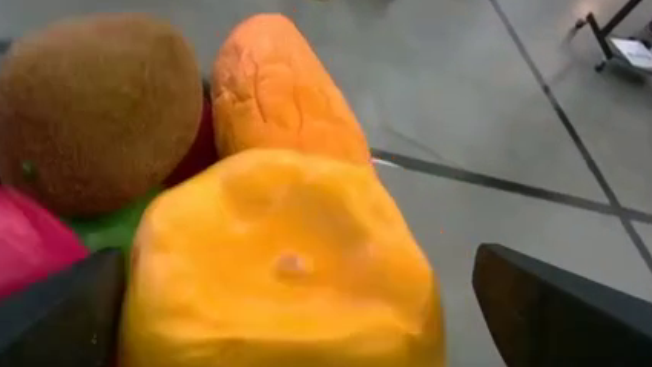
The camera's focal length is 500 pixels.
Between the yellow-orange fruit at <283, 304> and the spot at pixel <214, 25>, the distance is 2.25 metres.
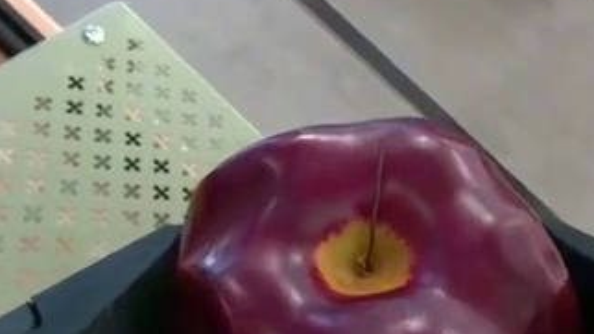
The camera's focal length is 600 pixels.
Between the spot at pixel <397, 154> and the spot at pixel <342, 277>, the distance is 0.02 metres.
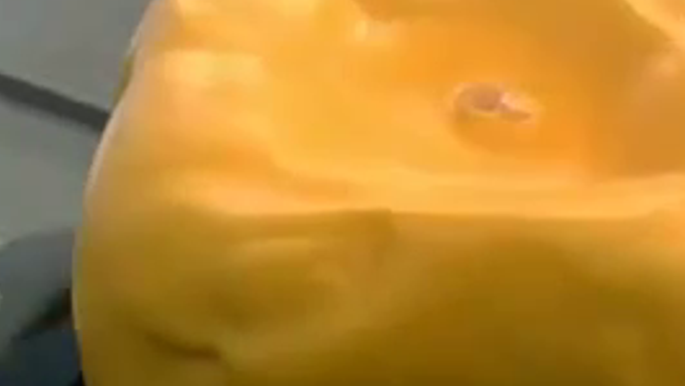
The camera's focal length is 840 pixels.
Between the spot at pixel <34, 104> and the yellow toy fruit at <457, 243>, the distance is 1.97 metres.
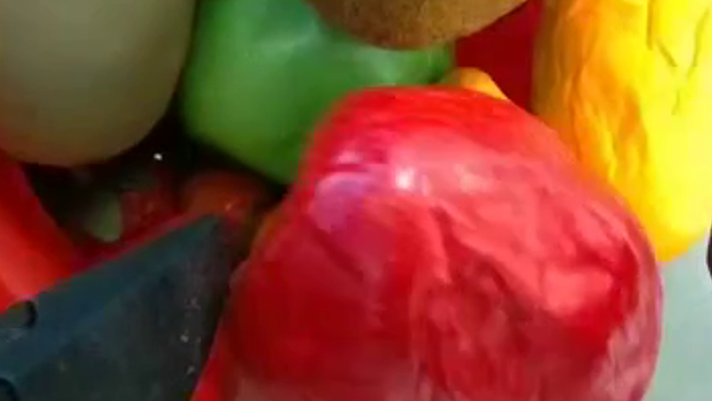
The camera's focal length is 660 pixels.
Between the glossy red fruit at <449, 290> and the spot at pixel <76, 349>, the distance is 0.05 metres.
